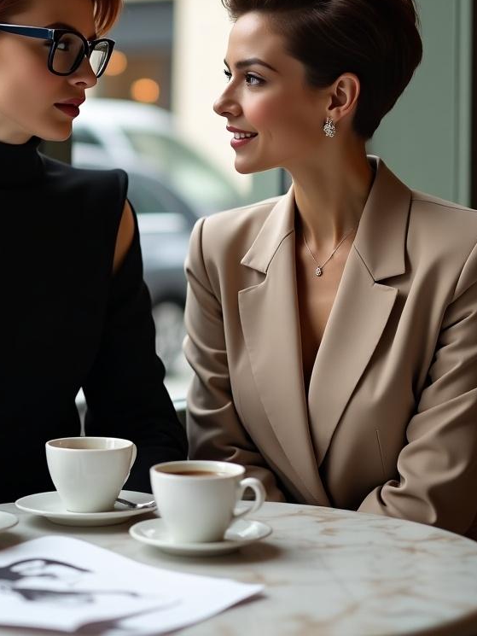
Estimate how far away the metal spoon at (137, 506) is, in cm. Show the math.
Edges: (115, 502), (155, 506)
Real span across the view: about 4.8 cm
Span in pixels = sqrt((155 - 115)^2 + (506 - 502)^2) = 40 px
Focal length: about 1110 px
Depth = focal length * real span / span in pixels = 1110 * 4.8 / 40 = 133.2 cm
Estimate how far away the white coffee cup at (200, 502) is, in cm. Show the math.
Edges: (153, 496), (265, 496)
Real span across the view: about 11.8 cm
Span in pixels = 265 - 153 = 112 px
Depth = focal length * real span / span in pixels = 1110 * 11.8 / 112 = 116.9 cm
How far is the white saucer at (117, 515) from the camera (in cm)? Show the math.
Edges: (16, 508), (155, 506)
Real span across the view: about 16.1 cm
Span in pixels = sqrt((155 - 16)^2 + (508 - 506)^2) = 139 px
Depth = focal length * real span / span in pixels = 1110 * 16.1 / 139 = 128.6 cm
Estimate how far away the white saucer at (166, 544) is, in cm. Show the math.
Edges: (129, 535), (270, 535)
Real span across the view: about 15.1 cm
Span in pixels = 270 - 129 = 141 px
Depth = focal length * real span / span in pixels = 1110 * 15.1 / 141 = 118.9 cm
